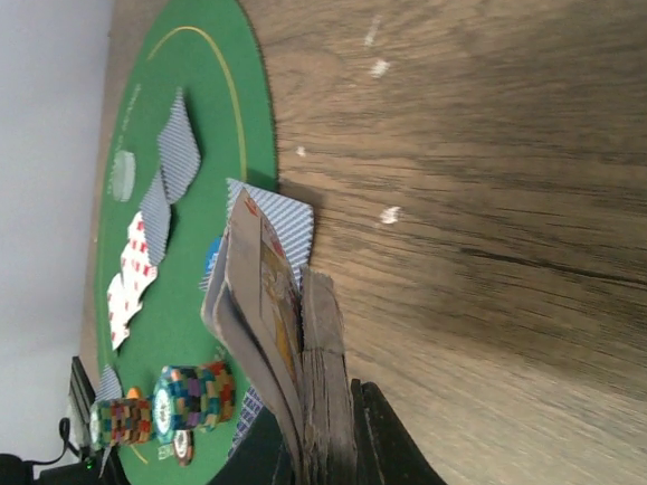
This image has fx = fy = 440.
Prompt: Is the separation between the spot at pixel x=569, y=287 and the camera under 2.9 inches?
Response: No.

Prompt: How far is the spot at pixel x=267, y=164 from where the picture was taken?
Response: Around 26.2 centimeters.

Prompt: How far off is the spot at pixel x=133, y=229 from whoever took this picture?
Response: The spot at pixel x=133, y=229 sits about 45.5 centimeters away.

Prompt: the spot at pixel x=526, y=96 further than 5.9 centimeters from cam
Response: Yes.

